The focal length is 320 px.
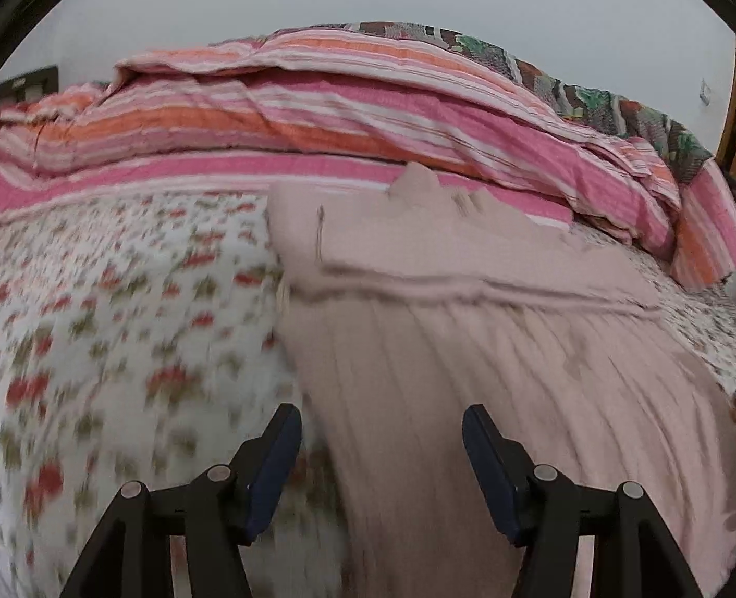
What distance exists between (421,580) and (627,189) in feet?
2.069

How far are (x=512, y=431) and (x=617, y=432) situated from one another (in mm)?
68

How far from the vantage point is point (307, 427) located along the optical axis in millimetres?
121

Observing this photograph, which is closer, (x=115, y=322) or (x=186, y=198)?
(x=115, y=322)

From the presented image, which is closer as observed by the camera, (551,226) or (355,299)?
(355,299)

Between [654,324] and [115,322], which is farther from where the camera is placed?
[654,324]

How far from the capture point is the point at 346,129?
37.6 cm

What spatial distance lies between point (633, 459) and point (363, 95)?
1.478 feet

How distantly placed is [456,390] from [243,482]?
99mm

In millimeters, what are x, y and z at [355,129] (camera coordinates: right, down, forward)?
(-18, -222, 378)

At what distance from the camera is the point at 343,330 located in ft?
0.521

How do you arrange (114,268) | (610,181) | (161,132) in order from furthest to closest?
(610,181) > (161,132) > (114,268)

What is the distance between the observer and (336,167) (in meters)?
0.389

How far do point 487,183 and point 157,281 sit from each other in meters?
0.437

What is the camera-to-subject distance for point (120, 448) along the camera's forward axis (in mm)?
92

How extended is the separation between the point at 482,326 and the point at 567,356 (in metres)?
0.058

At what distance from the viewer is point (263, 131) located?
36.8 centimetres

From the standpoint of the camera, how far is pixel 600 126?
0.471 m

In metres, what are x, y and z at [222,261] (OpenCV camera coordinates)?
(-0.103, -0.028, 0.210)

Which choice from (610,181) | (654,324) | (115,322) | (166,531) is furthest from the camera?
(610,181)

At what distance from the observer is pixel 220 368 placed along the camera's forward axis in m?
0.135

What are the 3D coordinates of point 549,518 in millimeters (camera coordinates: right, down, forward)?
(40, 48, 50)

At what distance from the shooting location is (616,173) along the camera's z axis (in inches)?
16.06
